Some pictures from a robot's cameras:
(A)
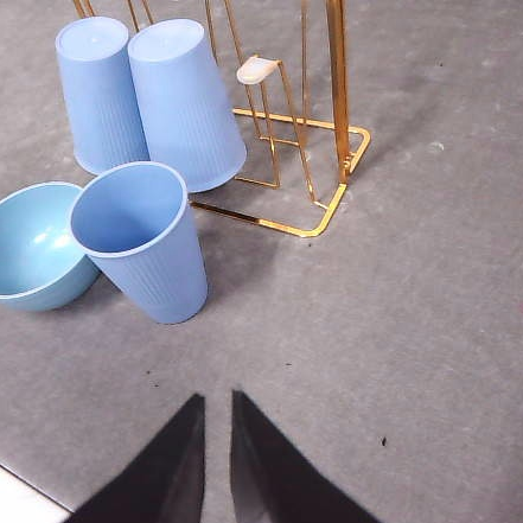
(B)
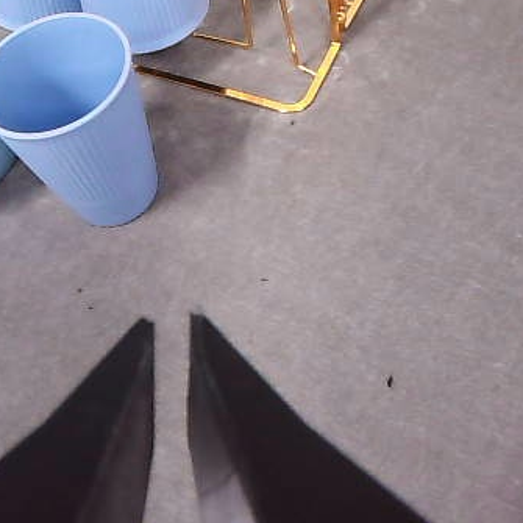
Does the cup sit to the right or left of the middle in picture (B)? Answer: left
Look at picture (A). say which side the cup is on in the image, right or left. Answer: left
